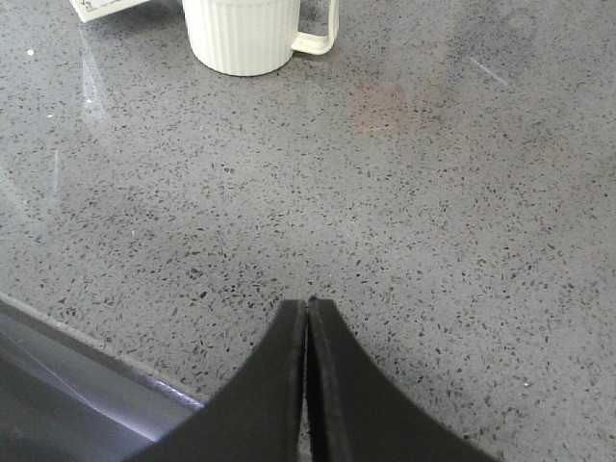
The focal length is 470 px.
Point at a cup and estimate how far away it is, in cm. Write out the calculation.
Pixel: (241, 38)
Opposite edges: (189, 38), (335, 38)
Size in pixels = 335 - 189 = 146 px
Physical size ≈ 9.8 cm
Distance from the camera = focal length × physical size / size in pixels = 470 × 9.8 / 146 = 31.5 cm
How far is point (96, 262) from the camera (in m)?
0.239
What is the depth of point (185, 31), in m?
0.344
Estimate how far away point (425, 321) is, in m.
0.233
